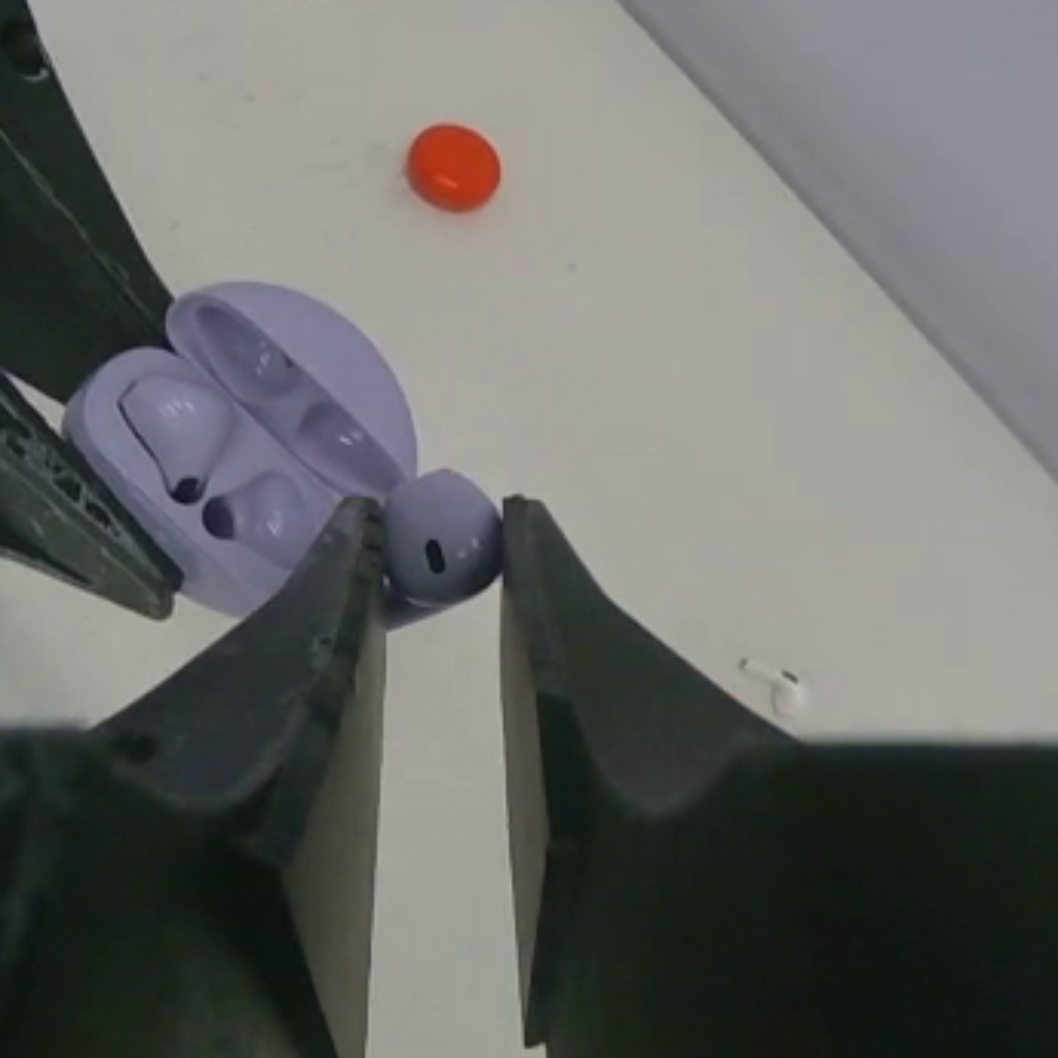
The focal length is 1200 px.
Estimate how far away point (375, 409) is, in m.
0.181
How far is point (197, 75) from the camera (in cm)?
60.4
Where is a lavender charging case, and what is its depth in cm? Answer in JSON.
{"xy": [320, 421], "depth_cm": 18.4}
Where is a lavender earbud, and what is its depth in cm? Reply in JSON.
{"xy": [185, 421], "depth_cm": 17.5}
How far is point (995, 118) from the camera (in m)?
0.633
